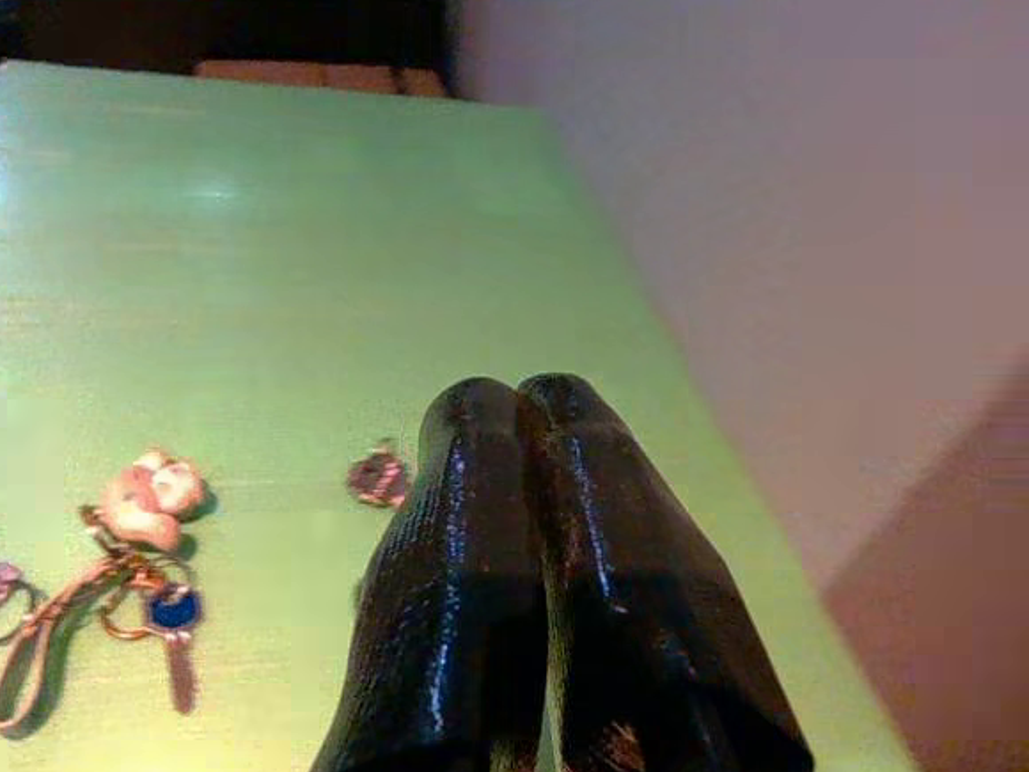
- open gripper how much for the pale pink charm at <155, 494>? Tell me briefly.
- That'd be about 32 millimeters.
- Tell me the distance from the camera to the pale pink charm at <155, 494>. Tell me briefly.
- 283 millimeters from the camera.
